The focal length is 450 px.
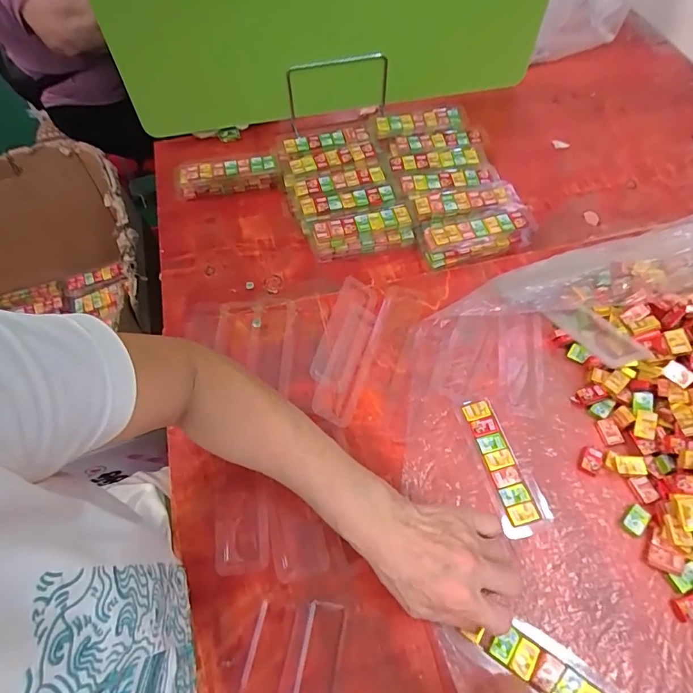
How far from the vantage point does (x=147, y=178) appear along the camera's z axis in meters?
1.490

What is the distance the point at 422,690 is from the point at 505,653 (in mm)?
71

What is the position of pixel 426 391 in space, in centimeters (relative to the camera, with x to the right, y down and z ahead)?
(8.5, 4.8, 48.3)

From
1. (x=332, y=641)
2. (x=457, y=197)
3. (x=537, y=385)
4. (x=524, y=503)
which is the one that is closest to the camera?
(x=332, y=641)

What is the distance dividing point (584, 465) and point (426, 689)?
242 mm

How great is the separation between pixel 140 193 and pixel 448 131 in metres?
1.231

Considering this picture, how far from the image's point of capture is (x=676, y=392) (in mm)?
436

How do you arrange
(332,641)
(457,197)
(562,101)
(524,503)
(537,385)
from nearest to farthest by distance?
(332,641), (524,503), (537,385), (457,197), (562,101)

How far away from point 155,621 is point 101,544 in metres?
0.065

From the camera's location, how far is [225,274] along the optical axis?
1.892ft

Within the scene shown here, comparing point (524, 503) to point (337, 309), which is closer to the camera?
point (524, 503)

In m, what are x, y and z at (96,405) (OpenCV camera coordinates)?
(-0.145, 0.034, 0.263)

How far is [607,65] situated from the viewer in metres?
0.799

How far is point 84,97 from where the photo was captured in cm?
107.5

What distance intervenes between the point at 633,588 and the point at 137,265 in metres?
0.691

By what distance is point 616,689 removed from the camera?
1.159 ft

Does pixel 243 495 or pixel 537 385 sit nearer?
pixel 243 495

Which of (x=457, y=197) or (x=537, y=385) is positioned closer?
(x=537, y=385)

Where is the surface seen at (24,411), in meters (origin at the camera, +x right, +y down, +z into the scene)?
(-0.160, 0.032, 0.227)

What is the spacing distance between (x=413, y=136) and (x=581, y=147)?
27.4 centimetres

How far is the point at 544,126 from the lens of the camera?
733 mm

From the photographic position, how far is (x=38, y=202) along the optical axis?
0.818 meters

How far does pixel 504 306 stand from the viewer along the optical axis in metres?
0.498
